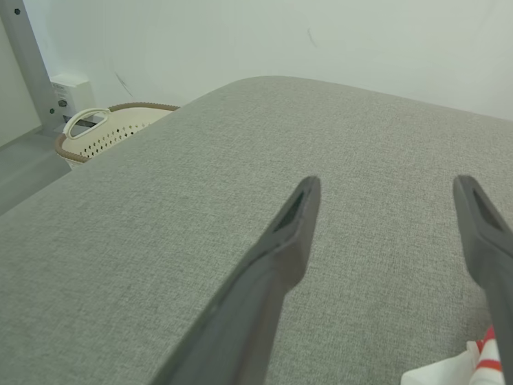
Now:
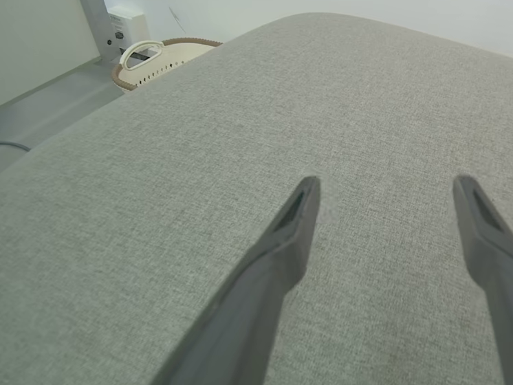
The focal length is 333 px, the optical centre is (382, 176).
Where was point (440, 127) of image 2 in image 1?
[378, 182]
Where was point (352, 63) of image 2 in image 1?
[296, 126]
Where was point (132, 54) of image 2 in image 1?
[77, 122]
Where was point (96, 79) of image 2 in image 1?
[38, 149]
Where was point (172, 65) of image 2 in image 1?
[119, 131]
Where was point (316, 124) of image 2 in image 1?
[261, 189]
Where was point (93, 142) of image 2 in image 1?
[37, 226]
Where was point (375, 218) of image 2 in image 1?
[318, 275]
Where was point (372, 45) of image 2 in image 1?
[315, 107]
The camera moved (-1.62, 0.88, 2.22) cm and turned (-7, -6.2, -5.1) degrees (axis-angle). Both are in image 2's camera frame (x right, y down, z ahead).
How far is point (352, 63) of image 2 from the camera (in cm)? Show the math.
Match in image 1: (296, 126)
Lens distortion: small
With the camera's turn undone = (296, 126) rotated by (7, 6.2, 5.1) degrees = (338, 79)
Parallax in y = 79 - 63 = 16 px
Pixels from centre = 79 - 176 = -97 px
Depth = (focal length × move down - pixels from centre × move ahead) / parallax = (333 × 0.88 - (-97) × 2.22) / 16 = (293.04 - (-215.34)) / 16 = 508.38 / 16 = 31.8 cm
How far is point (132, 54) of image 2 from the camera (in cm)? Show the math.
Match in image 1: (77, 122)
Lens distortion: too large to triangulate
Estimated depth ≈ 63.4 cm
